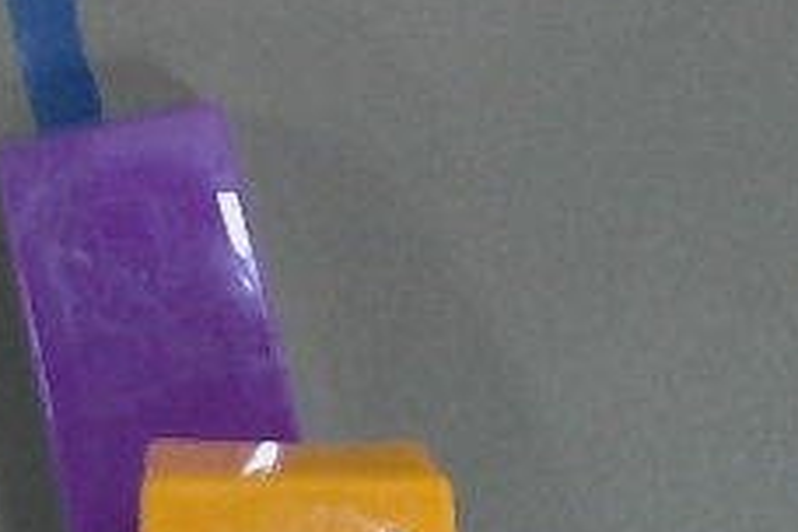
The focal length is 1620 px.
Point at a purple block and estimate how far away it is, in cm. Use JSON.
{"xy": [127, 229], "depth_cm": 20.6}
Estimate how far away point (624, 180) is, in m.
0.237
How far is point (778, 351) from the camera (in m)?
0.240
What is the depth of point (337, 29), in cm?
23.3
